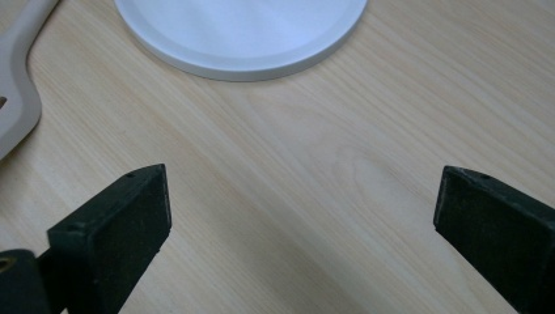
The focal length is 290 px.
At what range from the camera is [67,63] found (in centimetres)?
20.5

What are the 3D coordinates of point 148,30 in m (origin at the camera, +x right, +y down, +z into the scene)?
(-0.092, -0.091, 0.203)

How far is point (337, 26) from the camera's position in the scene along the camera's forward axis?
211 mm

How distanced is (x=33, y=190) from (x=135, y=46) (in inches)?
4.68

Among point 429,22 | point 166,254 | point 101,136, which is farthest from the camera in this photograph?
point 429,22

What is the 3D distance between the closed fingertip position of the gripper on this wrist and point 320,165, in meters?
0.080

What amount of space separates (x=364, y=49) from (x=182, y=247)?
0.193m

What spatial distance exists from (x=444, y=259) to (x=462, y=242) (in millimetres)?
108

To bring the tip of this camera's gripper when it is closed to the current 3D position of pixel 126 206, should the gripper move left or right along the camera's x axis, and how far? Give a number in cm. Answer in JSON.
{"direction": "left", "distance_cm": 4.5}

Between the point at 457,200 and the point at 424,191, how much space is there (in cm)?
11.1

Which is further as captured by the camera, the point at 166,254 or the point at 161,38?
the point at 161,38

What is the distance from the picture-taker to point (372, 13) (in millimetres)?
232

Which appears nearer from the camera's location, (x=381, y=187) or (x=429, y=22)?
(x=381, y=187)

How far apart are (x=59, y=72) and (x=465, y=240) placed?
0.257m

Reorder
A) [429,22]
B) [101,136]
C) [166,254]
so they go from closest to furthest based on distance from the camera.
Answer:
[166,254]
[101,136]
[429,22]

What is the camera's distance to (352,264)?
17.1 centimetres

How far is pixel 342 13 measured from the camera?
0.216m

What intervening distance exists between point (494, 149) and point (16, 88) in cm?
32.7

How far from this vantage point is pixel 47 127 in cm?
18.9

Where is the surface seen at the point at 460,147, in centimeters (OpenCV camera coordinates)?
(12.9, -0.7, 19.9)

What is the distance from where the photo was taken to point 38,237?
16.8 centimetres

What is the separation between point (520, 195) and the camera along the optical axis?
2.84 inches

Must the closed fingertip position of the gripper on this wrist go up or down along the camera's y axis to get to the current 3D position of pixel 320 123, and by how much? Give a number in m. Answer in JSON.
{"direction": "up", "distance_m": 0.030}

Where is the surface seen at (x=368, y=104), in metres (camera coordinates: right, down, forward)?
(0.066, -0.038, 0.206)

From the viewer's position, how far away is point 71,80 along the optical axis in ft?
0.658

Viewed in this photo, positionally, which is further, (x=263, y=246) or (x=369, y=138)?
(x=369, y=138)

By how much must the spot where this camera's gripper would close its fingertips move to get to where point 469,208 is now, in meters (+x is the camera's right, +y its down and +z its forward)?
(0.046, 0.008, -0.031)
